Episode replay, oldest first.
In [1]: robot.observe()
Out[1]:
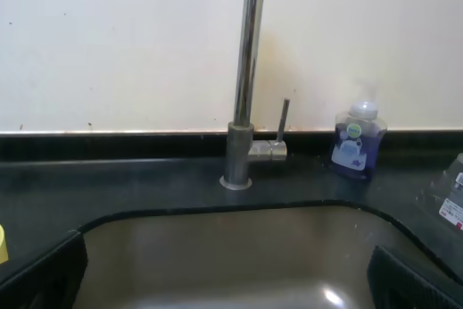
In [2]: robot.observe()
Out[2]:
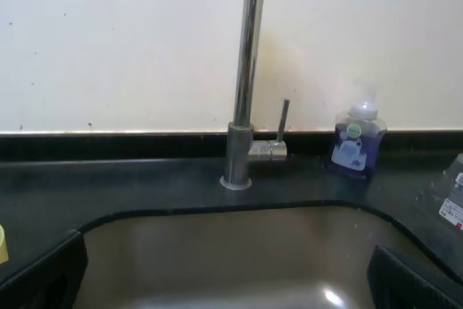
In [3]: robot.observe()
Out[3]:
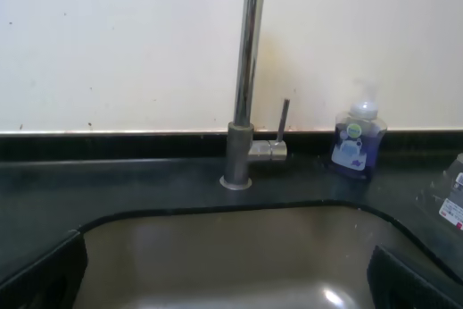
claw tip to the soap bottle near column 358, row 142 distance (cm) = 43.6
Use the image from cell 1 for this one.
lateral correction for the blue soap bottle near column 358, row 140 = right
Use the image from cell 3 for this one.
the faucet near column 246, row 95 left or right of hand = right
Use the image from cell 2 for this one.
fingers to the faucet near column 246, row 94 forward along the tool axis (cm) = 31.6
